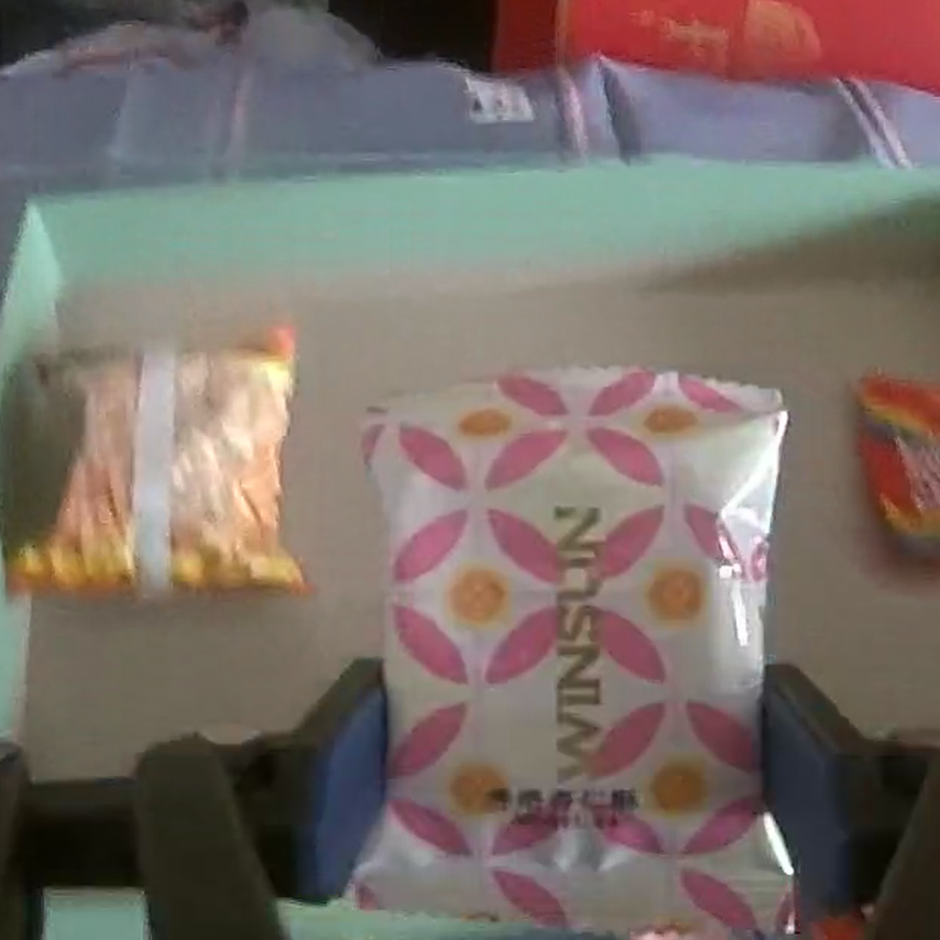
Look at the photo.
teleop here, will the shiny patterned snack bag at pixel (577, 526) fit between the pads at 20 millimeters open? No.
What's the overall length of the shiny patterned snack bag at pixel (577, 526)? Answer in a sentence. Judging from the image, the shiny patterned snack bag at pixel (577, 526) is about 71 millimeters long.
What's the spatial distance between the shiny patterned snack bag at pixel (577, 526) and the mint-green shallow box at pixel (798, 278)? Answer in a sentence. Between the shiny patterned snack bag at pixel (577, 526) and the mint-green shallow box at pixel (798, 278), the distance is 329 millimeters.
